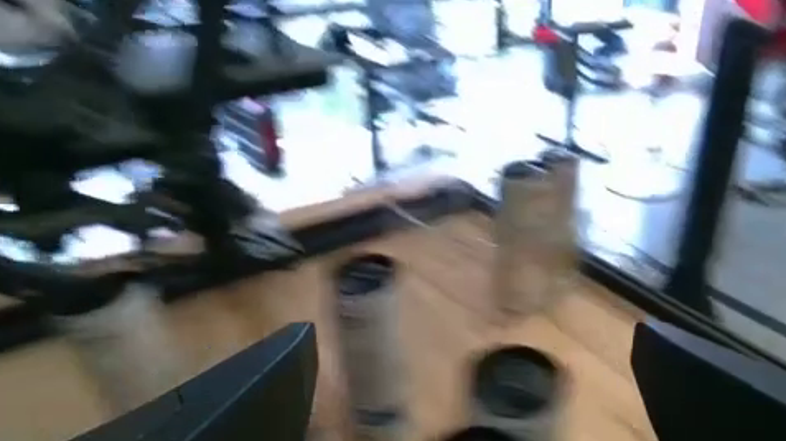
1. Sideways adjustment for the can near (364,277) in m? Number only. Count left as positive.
0.057
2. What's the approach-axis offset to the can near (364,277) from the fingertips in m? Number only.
0.245
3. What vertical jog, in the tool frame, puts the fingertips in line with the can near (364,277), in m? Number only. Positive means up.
-0.093
